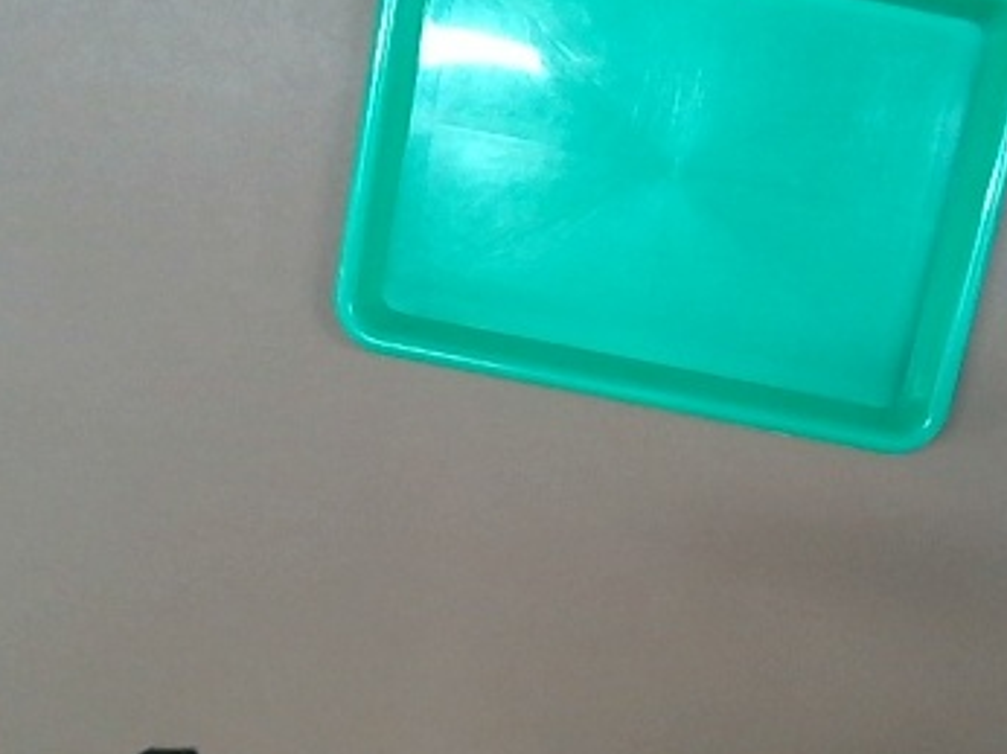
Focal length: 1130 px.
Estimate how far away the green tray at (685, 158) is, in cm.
59.2
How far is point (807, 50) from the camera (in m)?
0.597
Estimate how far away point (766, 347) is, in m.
0.628
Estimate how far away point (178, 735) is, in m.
0.682
